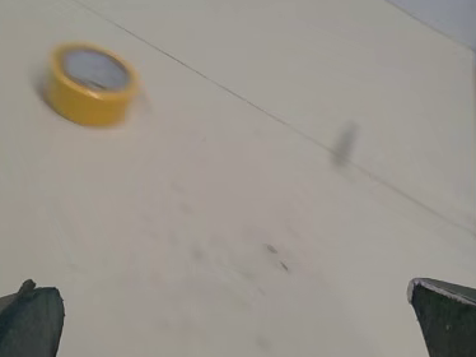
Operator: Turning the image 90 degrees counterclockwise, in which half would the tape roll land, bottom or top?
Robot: bottom
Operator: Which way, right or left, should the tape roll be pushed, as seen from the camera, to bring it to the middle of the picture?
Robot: right
